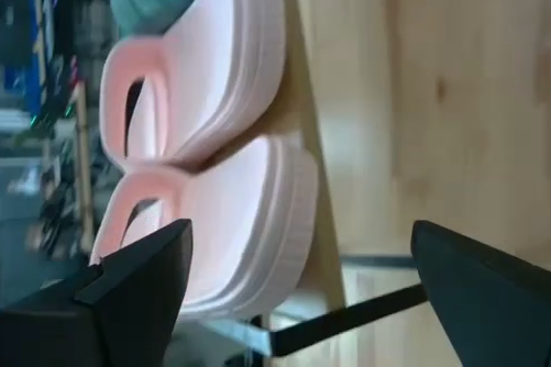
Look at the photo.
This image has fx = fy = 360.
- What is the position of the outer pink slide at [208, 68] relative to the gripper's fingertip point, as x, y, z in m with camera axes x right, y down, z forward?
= (-0.043, -0.074, 0.078)
